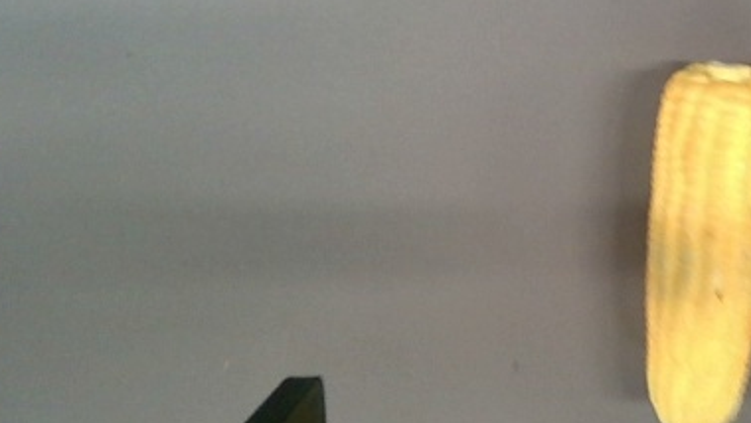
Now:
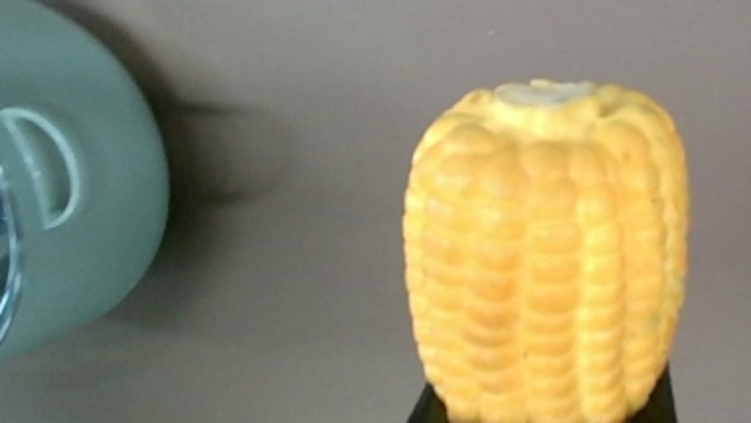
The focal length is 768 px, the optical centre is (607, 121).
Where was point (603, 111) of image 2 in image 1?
moved
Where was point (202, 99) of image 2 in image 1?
out of view
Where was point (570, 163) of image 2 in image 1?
moved
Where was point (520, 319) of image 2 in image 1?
moved
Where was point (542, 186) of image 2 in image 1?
moved
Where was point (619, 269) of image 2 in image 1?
moved
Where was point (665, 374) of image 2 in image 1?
on the gripper
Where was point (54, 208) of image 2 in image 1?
out of view
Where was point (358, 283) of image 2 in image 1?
out of view
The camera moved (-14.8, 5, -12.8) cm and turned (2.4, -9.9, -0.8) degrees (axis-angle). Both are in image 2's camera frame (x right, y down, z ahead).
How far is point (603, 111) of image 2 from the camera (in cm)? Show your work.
Match in image 1: it moved, so can't triangulate
Estimated depth ≈ 12.9 cm
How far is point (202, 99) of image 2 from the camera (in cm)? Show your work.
Match in image 1: out of view, so can't triangulate
Estimated depth ≈ 54.0 cm
